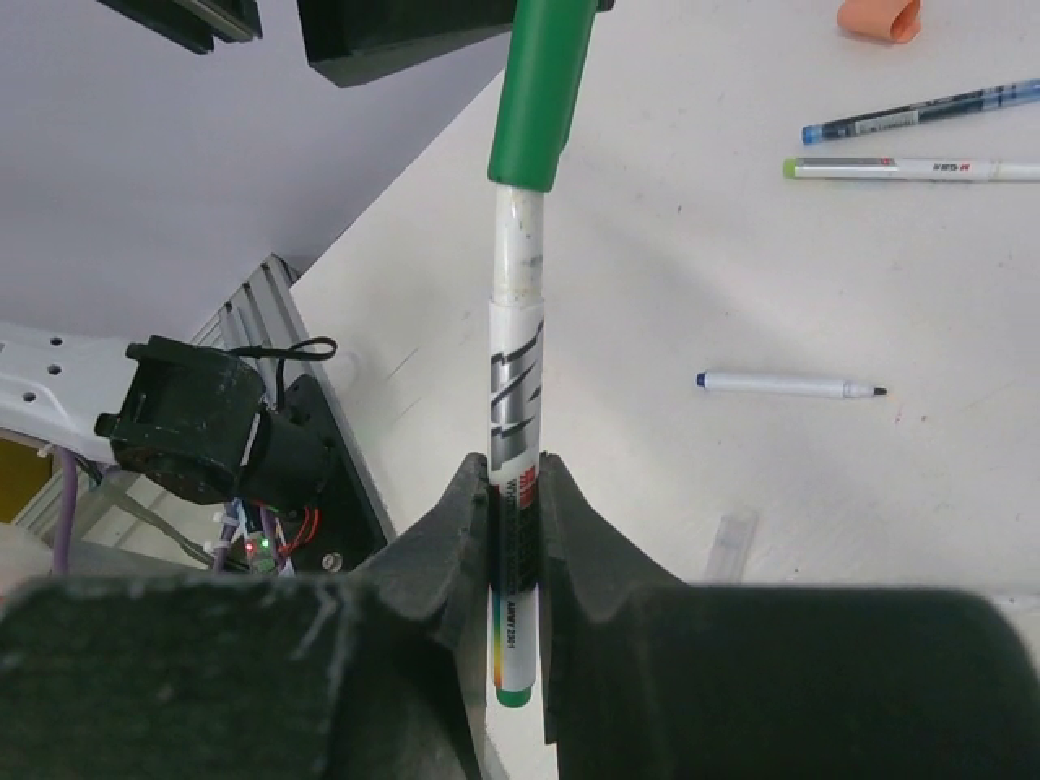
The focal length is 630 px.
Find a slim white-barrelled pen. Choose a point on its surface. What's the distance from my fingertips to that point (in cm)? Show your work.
Where the fingertips would meet: pixel (516, 469), depth ≈ 14.9 cm
Slim white-barrelled pen: pixel (712, 381), depth ≈ 32.5 cm
Forward = object depth − fingertip depth = 32.5 − 14.9 = 17.6 cm
Right of the fingertips ≈ 9.9 cm
Down from the fingertips ≈ -2.5 cm
Total distance = √(forward² + right² + down²) = √(17.6² + 9.9² + (-2.5)²) = 20.3 cm
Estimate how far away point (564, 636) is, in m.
0.068
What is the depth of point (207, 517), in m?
0.550
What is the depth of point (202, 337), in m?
0.680
